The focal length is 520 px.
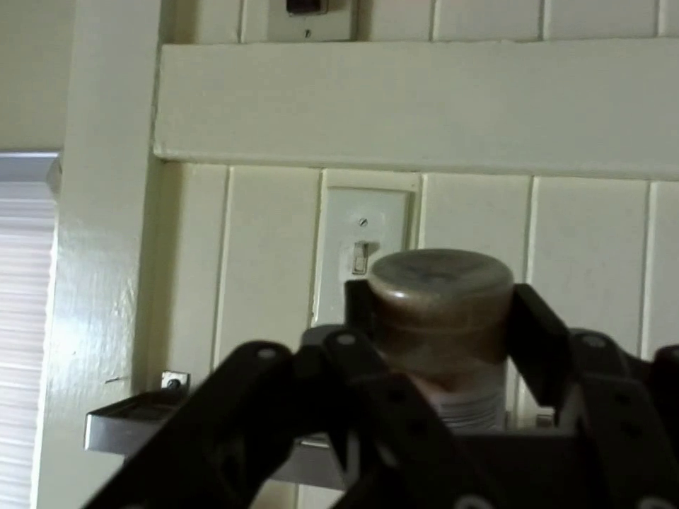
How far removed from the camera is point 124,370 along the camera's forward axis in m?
0.439

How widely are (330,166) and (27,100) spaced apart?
423 mm

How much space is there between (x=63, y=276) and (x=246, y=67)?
24.2 centimetres

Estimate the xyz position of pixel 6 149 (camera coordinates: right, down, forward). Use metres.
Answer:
(-0.393, -0.124, 0.615)

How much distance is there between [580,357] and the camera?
117mm

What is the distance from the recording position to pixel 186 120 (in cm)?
44.7

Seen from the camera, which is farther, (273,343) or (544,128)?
(544,128)

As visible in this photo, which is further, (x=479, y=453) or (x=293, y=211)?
(x=293, y=211)

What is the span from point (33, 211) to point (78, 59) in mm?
214

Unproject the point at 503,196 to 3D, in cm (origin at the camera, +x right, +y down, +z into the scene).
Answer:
(12.8, -4.6, 40.4)

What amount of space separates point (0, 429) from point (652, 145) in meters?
0.697

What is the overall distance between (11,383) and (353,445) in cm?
61.5

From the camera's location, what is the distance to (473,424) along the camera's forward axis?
0.147m

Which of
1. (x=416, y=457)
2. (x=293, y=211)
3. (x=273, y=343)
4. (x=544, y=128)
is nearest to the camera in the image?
(x=416, y=457)

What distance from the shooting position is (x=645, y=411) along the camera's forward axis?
92 mm

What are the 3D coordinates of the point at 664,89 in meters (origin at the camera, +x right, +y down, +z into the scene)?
(0.237, -0.121, 0.378)

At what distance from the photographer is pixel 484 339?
5.58 inches

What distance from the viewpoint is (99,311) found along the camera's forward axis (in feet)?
1.465

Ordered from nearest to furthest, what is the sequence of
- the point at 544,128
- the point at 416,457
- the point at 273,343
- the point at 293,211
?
the point at 416,457, the point at 273,343, the point at 544,128, the point at 293,211

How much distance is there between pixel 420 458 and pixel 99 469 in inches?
17.60

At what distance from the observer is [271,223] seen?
43.5cm

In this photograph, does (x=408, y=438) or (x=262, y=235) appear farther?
(x=262, y=235)

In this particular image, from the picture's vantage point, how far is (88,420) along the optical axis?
0.373 meters
